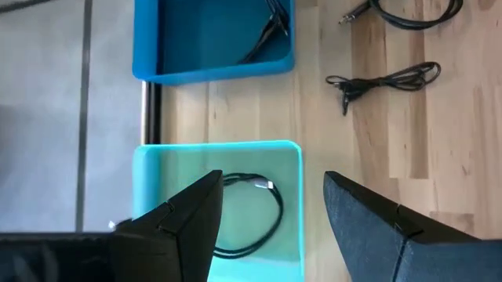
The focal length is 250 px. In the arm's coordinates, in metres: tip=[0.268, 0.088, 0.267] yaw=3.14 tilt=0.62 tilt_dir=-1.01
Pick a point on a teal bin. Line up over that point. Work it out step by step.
Teal bin: pixel (169, 165)
Where the gripper would land: (329, 186)
Error right in the picture ≈ -0.262 m
Error up in the picture ≈ 0.036 m
Picture right, in the arm's axes = (cos(yaw), sin(yaw)) = (cos(3.14), sin(3.14)) = (-1.000, 0.002)
Picture up, in the arm's axes = (-sin(yaw), cos(yaw)) = (-0.002, -1.000)
Move = error right × picture right + error up × picture up = -0.262 × (-1.000, 0.002) + 0.036 × (-0.002, -1.000) = (0.262, -0.037) m
Goal = tip + move = (0.268, 0.088) + (0.262, -0.037) = (0.530, 0.051) m
Distance to move = √(0.262² + (-0.037)²) = 0.265 m
Lined up to begin with (within 0.02 m)? 0.265 ≥ 0.02, so no
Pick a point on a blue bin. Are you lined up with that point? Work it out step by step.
Blue bin: pixel (212, 28)
Where the gripper would land: (329, 186)
Error right in the picture ≈ -0.175 m
Error up in the picture ≈ 0.265 m
Picture right, in the arm's axes = (cos(yaw), sin(yaw)) = (cos(3.14), sin(3.14)) = (-1.000, 0.002)
Picture up, in the arm's axes = (-sin(yaw), cos(yaw)) = (-0.002, -1.000)
Move = error right × picture right + error up × picture up = -0.175 × (-1.000, 0.002) + 0.265 × (-0.002, -1.000) = (0.174, -0.265) m
Goal = tip + move = (0.268, 0.088) + (0.174, -0.265) = (0.442, -0.177) m
Distance to move = √(0.174² + (-0.265)²) = 0.317 m
Lined up (within 0.02 m)? 0.317 ≥ 0.02, so no
